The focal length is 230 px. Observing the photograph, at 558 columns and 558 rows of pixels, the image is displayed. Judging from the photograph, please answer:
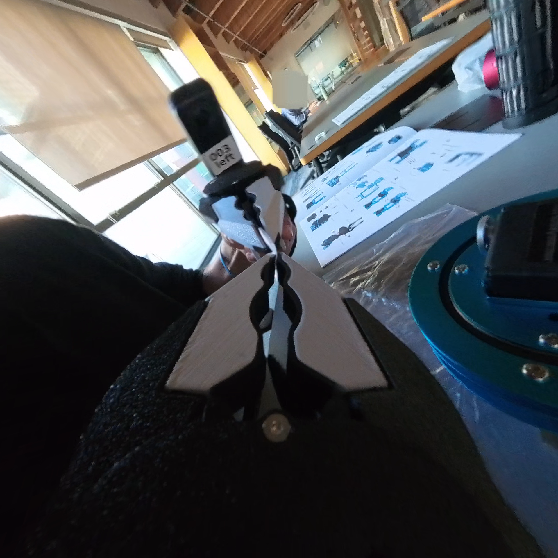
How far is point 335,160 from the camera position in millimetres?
1378

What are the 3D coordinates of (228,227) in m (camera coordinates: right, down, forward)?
(-0.042, -0.042, 0.193)

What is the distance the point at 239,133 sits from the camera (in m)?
4.333

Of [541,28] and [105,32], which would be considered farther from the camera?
[105,32]

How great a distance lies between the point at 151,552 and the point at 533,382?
0.121m

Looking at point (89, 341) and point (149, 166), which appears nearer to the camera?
point (89, 341)

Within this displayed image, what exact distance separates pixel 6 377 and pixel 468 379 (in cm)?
32.6

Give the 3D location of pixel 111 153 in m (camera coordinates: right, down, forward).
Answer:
(-1.369, -1.022, 1.912)

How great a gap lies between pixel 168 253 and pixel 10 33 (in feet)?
5.833

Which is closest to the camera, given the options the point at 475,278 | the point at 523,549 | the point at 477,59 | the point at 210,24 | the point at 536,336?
the point at 523,549

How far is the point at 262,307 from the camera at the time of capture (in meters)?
0.103

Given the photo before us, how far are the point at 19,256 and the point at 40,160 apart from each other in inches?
74.78

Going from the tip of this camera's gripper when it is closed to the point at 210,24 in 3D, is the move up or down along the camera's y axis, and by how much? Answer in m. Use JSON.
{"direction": "up", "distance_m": 5.137}

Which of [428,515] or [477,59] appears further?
[477,59]

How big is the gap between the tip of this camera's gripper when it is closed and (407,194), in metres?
0.294

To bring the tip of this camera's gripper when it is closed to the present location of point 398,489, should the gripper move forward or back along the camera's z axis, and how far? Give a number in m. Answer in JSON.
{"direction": "back", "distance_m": 0.109}

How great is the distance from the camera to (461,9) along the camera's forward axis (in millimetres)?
1964

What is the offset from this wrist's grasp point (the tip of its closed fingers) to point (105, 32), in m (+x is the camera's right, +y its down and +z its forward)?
(-1.829, -2.592, 2.323)

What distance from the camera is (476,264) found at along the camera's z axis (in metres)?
0.128

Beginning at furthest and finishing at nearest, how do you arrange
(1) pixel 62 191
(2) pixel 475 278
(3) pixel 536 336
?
1. (1) pixel 62 191
2. (2) pixel 475 278
3. (3) pixel 536 336

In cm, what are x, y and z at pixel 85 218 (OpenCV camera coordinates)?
(-142.3, -44.6, 172.2)

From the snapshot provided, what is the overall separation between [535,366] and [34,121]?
2481mm

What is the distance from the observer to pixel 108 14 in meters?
2.518

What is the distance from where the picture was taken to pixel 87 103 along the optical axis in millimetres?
1927

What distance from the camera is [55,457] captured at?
191mm

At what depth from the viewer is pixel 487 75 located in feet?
1.223

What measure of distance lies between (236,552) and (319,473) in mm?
17
